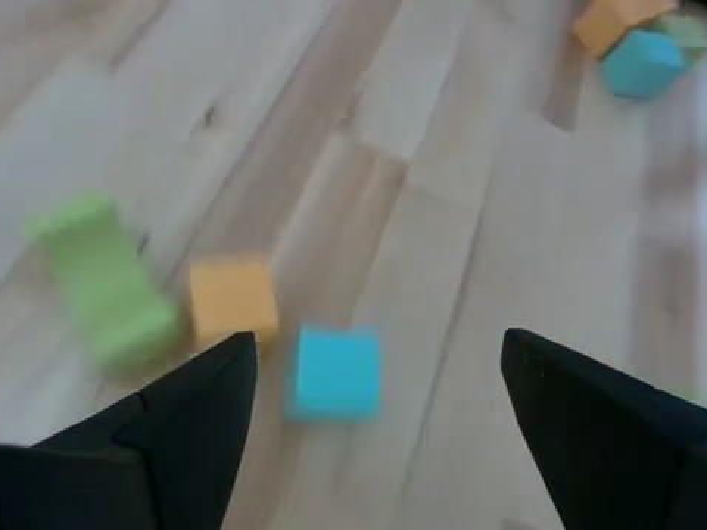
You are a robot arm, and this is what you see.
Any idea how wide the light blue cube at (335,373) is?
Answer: It measures about 1.2 inches.
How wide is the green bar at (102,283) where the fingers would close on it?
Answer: 1.2 inches, roughly.
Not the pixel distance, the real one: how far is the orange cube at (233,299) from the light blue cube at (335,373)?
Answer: Close to 1.7 inches.
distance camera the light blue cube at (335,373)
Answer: The camera is 6.6 inches from the light blue cube at (335,373).
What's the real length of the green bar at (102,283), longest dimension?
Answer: I'd guess 2.5 inches.
